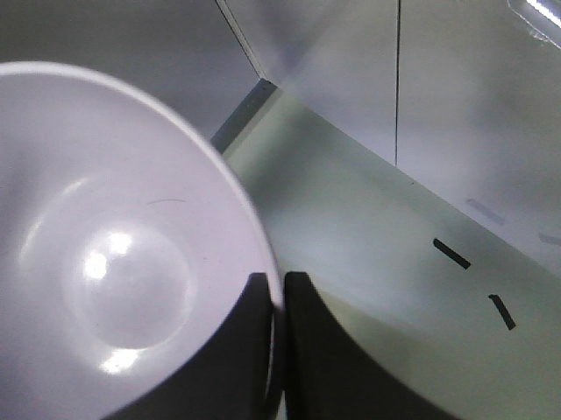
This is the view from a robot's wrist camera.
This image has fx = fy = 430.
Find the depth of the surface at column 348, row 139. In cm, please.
115.5
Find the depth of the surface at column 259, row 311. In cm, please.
9.3
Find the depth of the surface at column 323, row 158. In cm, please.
116.8
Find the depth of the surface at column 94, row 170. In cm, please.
14.7
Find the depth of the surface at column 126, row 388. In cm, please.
15.2
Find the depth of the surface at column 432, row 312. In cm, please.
99.5
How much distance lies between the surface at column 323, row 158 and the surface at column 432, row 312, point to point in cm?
46.5
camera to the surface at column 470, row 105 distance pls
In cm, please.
52.3
